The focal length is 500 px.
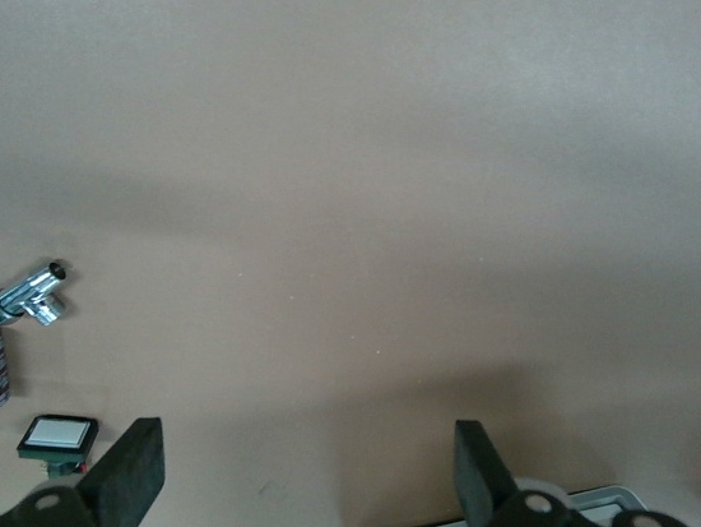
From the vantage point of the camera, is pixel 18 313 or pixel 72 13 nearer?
pixel 72 13

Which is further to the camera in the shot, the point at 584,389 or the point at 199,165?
the point at 584,389

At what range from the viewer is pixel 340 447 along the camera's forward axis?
0.440m

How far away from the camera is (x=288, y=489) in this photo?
1.494 feet

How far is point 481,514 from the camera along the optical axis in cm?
12.2

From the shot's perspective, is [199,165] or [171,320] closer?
[199,165]

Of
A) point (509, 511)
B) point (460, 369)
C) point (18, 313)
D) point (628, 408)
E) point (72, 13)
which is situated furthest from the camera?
point (628, 408)

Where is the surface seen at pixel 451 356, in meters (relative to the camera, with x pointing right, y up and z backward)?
(0.083, -0.077, -0.410)

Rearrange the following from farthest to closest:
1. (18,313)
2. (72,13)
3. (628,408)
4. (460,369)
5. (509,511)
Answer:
1. (628,408)
2. (460,369)
3. (18,313)
4. (72,13)
5. (509,511)

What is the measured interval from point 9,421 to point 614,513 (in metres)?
0.549

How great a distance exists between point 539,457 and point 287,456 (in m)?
0.236

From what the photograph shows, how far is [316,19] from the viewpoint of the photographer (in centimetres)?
30.1

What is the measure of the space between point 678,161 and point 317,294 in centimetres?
28.0

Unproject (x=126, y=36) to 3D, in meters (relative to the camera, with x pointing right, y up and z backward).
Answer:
(-0.137, 0.139, -0.295)

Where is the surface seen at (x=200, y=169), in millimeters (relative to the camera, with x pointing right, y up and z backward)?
(-101, 64, -331)

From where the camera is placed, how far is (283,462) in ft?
1.450

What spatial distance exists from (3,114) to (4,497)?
340 millimetres

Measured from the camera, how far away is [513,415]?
44.2 cm

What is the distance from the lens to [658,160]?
35.7 centimetres

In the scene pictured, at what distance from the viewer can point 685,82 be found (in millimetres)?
336

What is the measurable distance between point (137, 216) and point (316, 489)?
0.966 feet

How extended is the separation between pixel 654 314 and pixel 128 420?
447mm

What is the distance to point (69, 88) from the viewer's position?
0.304 metres
